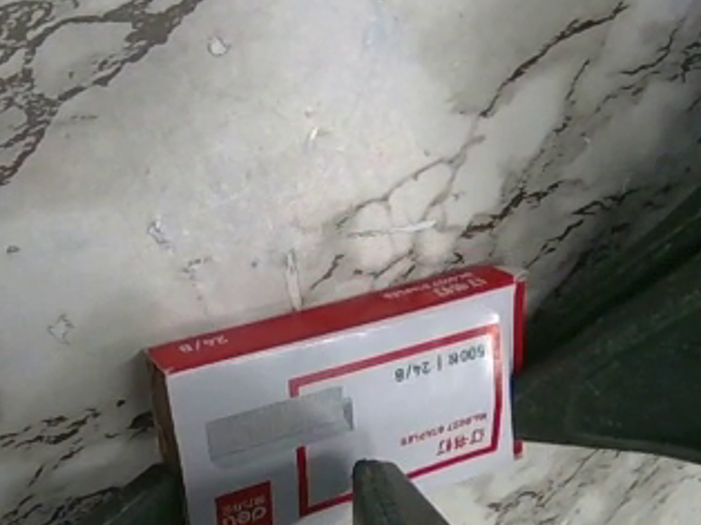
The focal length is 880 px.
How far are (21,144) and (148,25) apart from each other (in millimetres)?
25

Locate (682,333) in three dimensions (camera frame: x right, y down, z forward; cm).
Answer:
(5.6, 1.2, 15.1)

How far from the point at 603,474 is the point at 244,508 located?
10.3cm

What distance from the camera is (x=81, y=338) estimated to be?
13.3cm

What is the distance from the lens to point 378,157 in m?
0.153

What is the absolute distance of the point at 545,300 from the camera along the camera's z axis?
0.599ft

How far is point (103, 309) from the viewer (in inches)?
5.26

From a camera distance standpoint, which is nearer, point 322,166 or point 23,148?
point 23,148

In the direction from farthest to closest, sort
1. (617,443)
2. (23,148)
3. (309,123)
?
(617,443) → (309,123) → (23,148)

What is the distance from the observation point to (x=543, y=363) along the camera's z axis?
16.4cm

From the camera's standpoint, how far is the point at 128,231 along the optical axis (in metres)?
0.133

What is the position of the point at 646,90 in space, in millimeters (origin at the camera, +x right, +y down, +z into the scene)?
(59, -34, 182)

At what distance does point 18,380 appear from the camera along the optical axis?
0.129 m

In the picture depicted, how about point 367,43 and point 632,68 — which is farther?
point 632,68

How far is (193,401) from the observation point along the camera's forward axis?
0.134 metres

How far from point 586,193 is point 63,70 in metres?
0.105

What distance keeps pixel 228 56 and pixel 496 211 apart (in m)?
0.061

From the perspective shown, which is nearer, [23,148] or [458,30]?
[23,148]

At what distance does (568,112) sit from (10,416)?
115 mm

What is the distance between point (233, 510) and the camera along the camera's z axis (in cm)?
14.1

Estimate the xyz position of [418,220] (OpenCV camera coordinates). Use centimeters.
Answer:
(1.2, -0.7, 16.1)

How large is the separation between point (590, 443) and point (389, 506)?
6.5 cm

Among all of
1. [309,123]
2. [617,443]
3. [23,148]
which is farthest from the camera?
[617,443]
